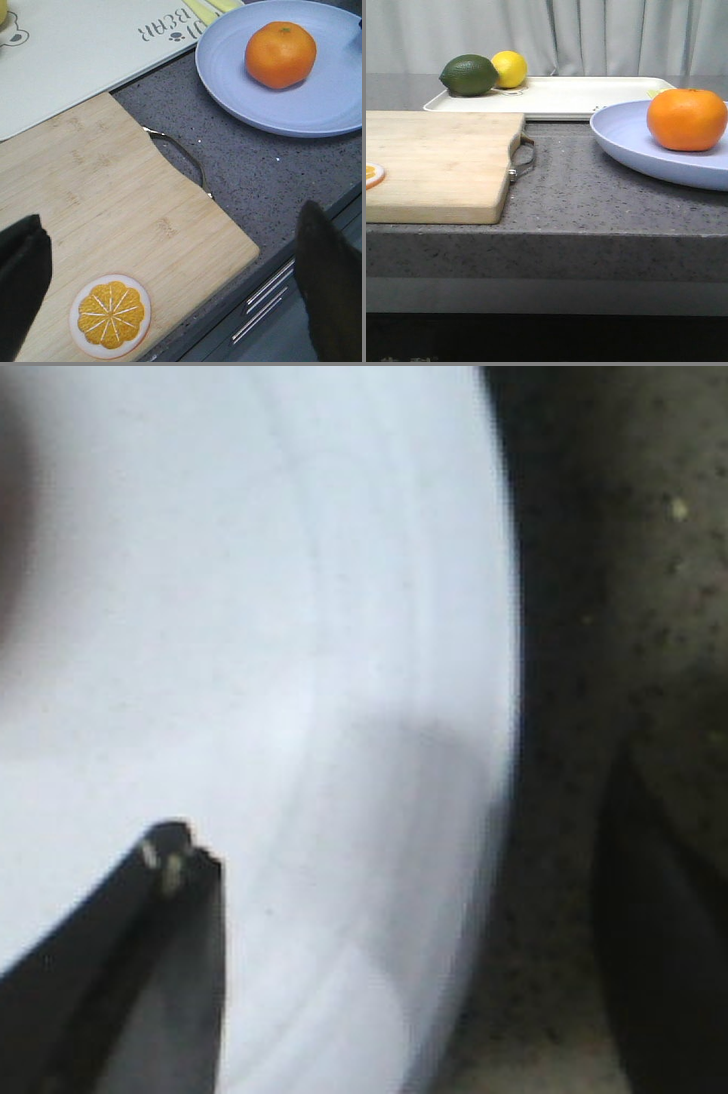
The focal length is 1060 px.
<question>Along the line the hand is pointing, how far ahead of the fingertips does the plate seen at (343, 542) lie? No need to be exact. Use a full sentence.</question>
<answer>Along where the gripper points, the separation between its tips and the plate seen at (343, 542) is 5 cm.</answer>
